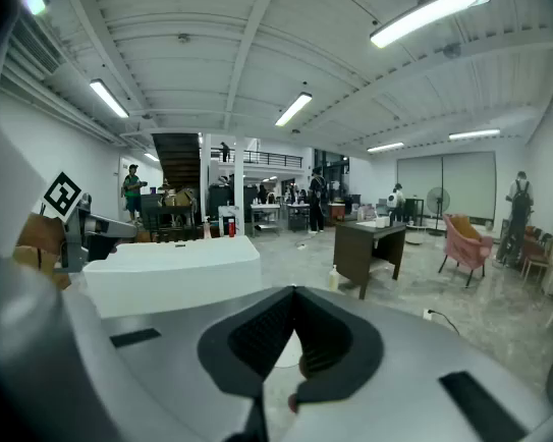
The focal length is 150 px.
* **the surface at [179, 225] minus the surface at [297, 89] depth:** 1.4 metres
* **the surface at [387, 262] vs the surface at [281, 110] closest:** The surface at [387, 262]
* **less depth (the surface at [296, 180] vs the surface at [216, 125]):** The surface at [216, 125]
